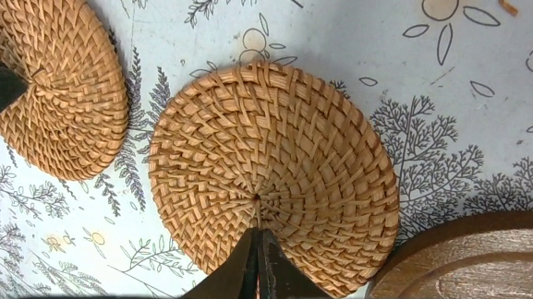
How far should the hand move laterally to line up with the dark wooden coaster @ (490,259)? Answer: Right 3.0 in
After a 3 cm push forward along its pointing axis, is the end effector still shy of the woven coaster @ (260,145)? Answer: Nope
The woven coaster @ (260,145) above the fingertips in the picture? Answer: Yep
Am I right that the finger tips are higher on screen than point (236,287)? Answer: Yep
